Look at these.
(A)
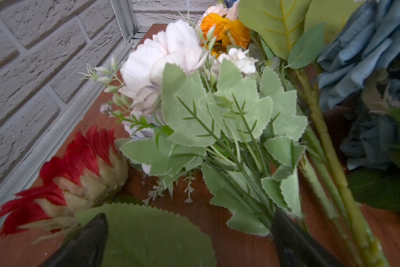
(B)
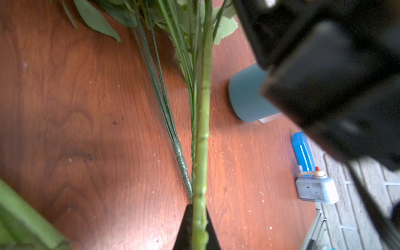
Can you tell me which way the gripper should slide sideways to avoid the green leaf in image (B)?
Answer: right
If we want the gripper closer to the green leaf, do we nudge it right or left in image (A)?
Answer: right
